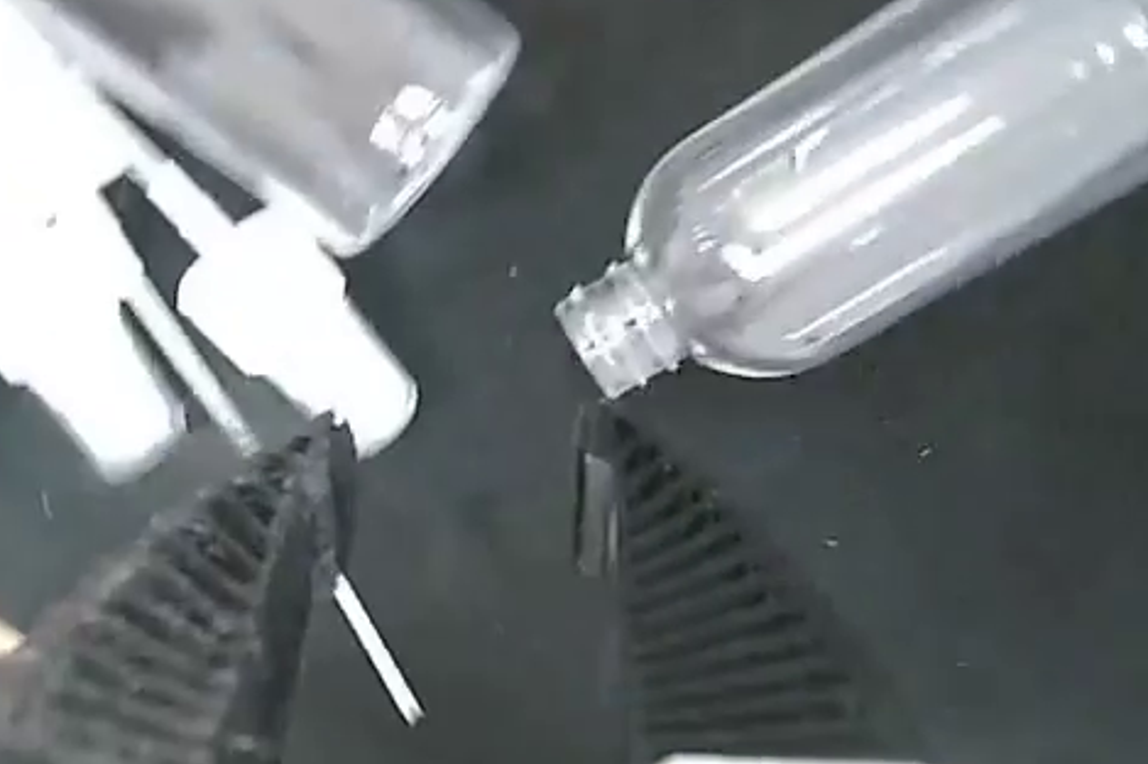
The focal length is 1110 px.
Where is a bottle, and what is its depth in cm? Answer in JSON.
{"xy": [1053, 69], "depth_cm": 16.3}
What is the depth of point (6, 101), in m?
0.179
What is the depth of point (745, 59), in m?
0.192
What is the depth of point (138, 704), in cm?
8.9
